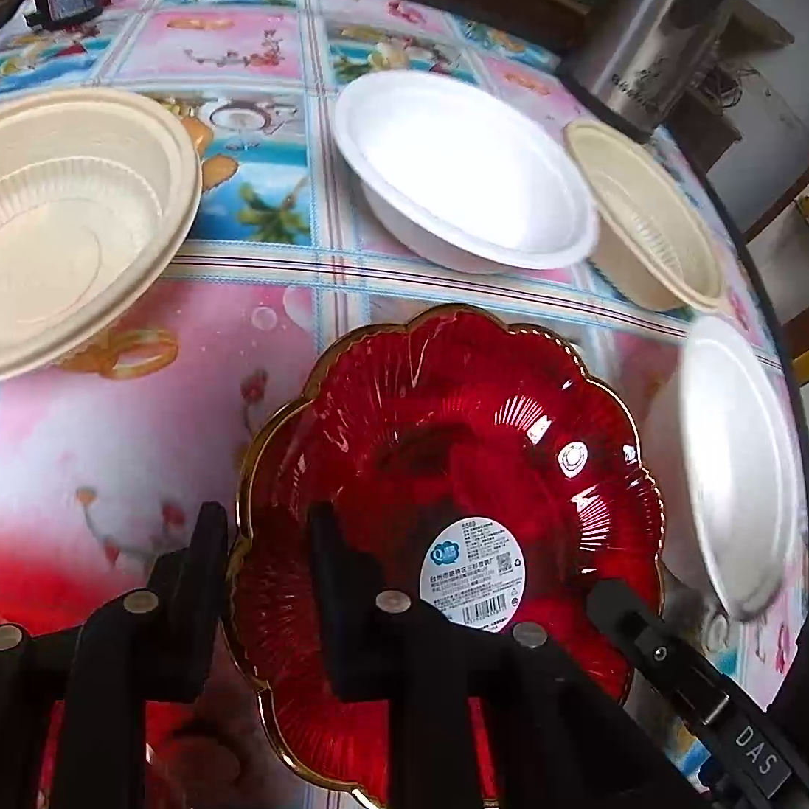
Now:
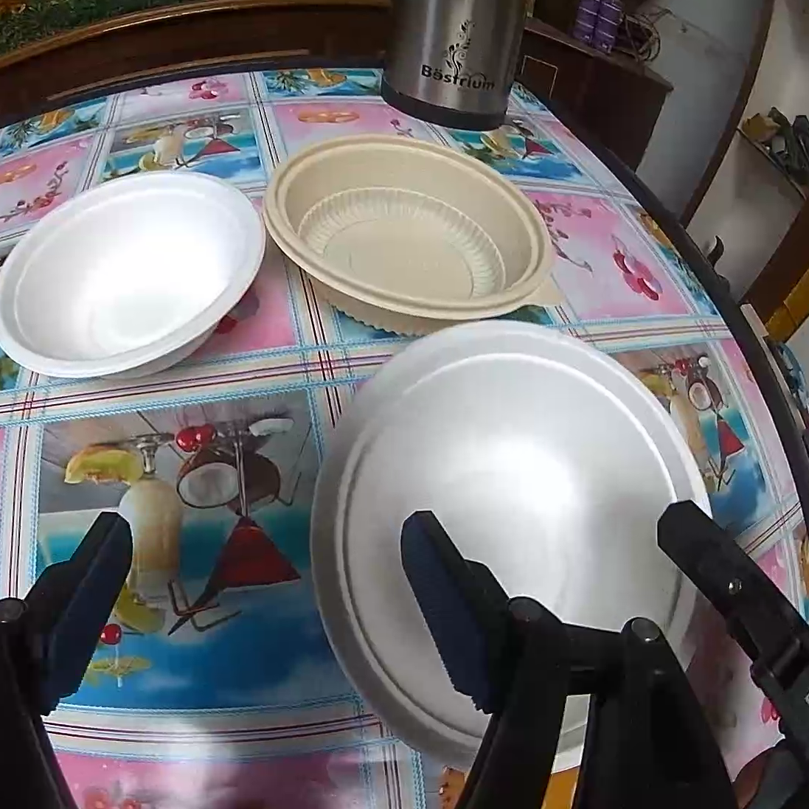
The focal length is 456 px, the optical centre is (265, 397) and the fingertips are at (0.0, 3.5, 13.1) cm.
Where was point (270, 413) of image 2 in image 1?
[569, 338]
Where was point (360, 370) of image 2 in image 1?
[612, 321]
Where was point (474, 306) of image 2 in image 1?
[704, 302]
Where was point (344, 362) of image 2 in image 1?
[602, 311]
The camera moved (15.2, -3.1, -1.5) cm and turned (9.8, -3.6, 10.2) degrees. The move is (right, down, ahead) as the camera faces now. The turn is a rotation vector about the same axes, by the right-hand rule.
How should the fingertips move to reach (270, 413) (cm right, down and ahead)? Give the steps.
In image 1: (569, 338)
Lens distortion: too large to triangulate
Depth ≈ 19.4 cm
Right of the camera = (x − centre x) × depth ÷ focal length = (270 − 265) × 19.4 ÷ 456 = 0.2 cm
Down from the camera = (y − centre y) × depth ÷ focal length = (413 − 397) × 19.4 ÷ 456 = 0.7 cm
Offset = (right, down, depth) − fingertips = (0.2, 0.7, 19.4) − (0.0, 3.5, 13.1) = (0.2, -2.8, 6.3) cm
Would the fingertips close on that exact spot? no
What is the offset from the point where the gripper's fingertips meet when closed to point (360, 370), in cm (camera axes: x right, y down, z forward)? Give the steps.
In image 1: (612, 321)
Lens distortion: too large to triangulate
Depth ≈ 20.3 cm
Right of the camera = (x − centre x) × depth ÷ focal length = (360 − 265) × 20.3 ÷ 456 = 4.2 cm
Down from the camera = (y − centre y) × depth ÷ focal length = (370 − 397) × 20.3 ÷ 456 = -1.2 cm
Offset = (right, down, depth) − fingertips = (4.2, -1.2, 20.3) − (0.0, 3.5, 13.1) = (4.2, -4.7, 7.2) cm
Would the fingertips close on that exact spot? no
